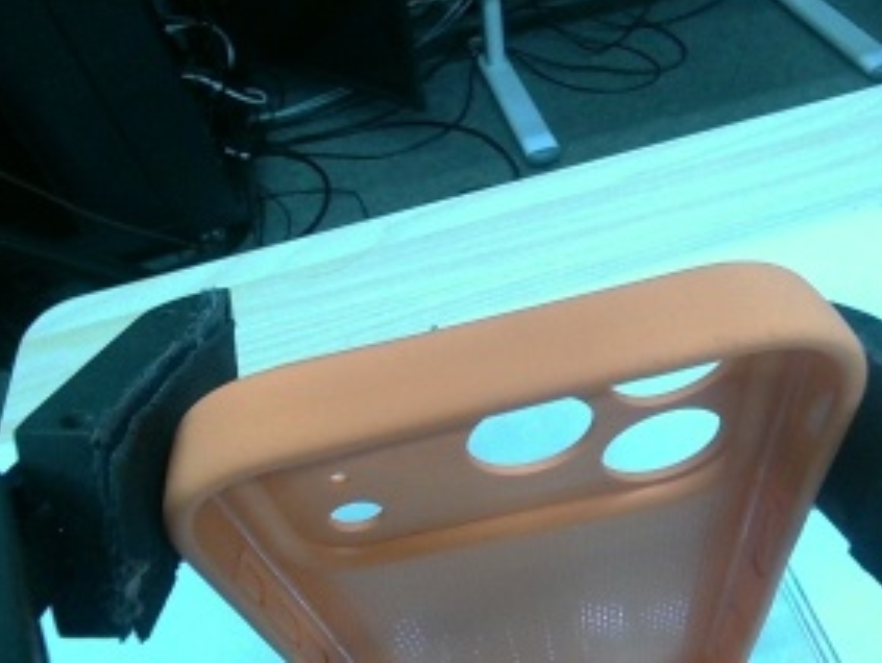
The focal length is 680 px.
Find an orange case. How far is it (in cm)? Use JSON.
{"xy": [548, 561], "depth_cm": 9.4}
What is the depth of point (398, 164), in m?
1.444
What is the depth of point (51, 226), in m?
1.149
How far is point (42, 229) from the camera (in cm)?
114.5
